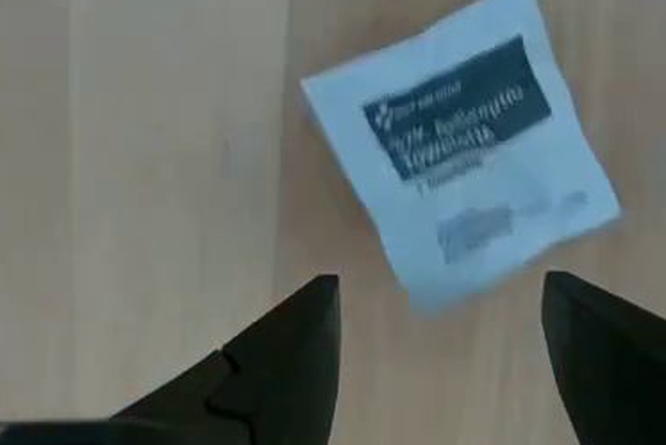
- grip width for the white packet seen at (445, 113): 4.7 centimeters
- depth at the white packet seen at (445, 113): 11.5 centimeters
